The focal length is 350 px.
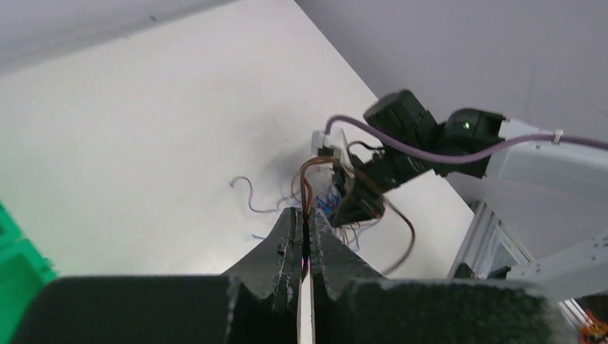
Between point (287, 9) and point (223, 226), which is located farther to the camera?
point (287, 9)

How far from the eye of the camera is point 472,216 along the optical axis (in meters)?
0.803

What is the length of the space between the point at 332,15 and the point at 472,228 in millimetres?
591

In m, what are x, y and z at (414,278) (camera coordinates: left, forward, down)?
(-0.206, 0.641, 0.198)

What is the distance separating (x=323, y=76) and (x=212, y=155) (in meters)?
0.320

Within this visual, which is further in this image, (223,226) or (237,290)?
(223,226)

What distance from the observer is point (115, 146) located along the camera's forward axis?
47.6cm

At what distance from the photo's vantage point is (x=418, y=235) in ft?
2.262

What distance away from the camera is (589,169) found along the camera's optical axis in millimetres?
350

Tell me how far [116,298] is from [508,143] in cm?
43.1

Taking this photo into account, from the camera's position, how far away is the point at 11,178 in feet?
1.331

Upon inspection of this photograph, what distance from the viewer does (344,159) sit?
1.638 feet

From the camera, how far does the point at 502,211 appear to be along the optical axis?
0.842 meters

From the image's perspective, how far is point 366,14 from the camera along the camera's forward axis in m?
0.762

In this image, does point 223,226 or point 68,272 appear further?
point 223,226

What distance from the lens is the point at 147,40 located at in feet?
1.857

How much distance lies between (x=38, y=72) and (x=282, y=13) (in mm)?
471

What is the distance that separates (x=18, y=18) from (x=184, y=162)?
0.258 meters

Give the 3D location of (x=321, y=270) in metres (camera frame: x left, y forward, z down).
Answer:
(-0.004, 0.079, 0.022)

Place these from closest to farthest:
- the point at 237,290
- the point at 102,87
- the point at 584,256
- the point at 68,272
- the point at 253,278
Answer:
the point at 237,290 → the point at 253,278 → the point at 68,272 → the point at 584,256 → the point at 102,87

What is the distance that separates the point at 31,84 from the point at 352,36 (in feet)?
2.032

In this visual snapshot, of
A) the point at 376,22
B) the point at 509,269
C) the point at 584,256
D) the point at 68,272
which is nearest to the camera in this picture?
the point at 68,272

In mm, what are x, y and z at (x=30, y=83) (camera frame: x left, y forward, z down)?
(357, 456, -116)
